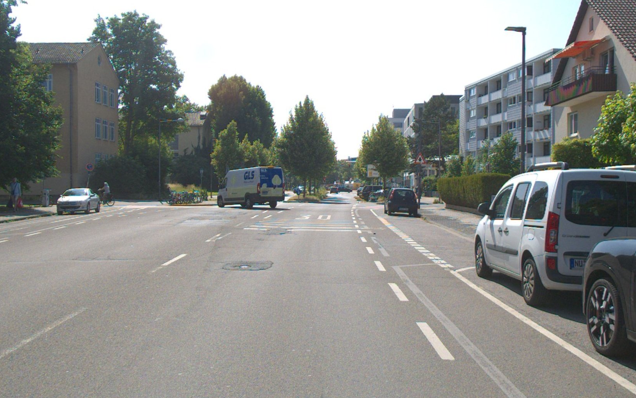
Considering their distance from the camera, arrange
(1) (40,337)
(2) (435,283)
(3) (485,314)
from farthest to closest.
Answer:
(2) (435,283) → (3) (485,314) → (1) (40,337)

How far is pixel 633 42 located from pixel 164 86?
173 ft

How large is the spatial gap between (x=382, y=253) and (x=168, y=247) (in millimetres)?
5159

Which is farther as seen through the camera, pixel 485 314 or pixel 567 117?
pixel 567 117

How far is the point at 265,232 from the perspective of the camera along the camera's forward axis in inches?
782

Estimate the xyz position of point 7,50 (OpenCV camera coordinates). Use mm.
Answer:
(-17929, -8190, 35951)

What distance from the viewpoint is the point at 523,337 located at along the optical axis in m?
6.53

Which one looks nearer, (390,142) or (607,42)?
(607,42)

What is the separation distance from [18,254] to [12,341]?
8.22 metres

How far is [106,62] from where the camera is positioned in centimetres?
6800

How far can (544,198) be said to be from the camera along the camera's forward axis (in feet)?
26.8

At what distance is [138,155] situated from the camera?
63.6 m

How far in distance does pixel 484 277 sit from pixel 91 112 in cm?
6009

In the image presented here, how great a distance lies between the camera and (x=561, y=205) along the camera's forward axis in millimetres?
7889

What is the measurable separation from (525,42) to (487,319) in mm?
12658

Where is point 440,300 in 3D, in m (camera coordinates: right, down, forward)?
(1.69, 1.34, 8.65)

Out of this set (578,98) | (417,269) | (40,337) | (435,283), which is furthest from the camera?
(578,98)

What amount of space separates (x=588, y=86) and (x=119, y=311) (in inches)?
1223

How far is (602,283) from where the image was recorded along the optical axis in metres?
6.01

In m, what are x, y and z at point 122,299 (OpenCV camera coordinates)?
(-2.62, 1.28, 8.39)

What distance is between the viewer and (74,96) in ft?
199

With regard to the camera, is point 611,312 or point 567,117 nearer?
point 611,312

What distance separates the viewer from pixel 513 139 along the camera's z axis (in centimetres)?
6047
